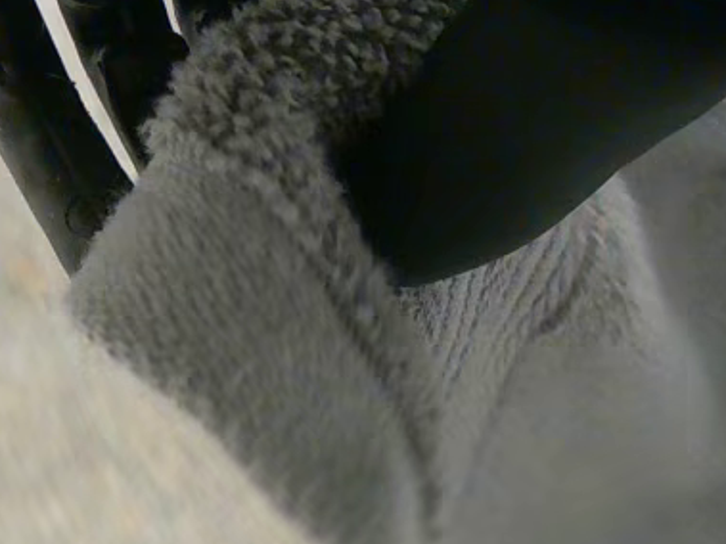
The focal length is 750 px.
**Question:** In this picture, how far from the camera is pixel column 41, row 497 in metres? Return JSON.
**Answer:** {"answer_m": 0.569}

**Question:** Please report the distance between the lens and pixel column 39, row 286. I need it in metres. Return JSON.
**Answer:** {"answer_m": 0.582}

**Question:** At what distance from the camera does pixel column 39, row 290 appear in metres? Return JSON.
**Answer:** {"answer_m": 0.582}

**Question:** does pixel column 177, row 441 sit further than 0.83 meters away from the lens
Return JSON.
**Answer:** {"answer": false}

**Question:** Calculate the distance from pixel column 4, row 251 to pixel column 125, row 470. I need it in metres. Return JSON.
**Answer:** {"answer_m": 0.198}

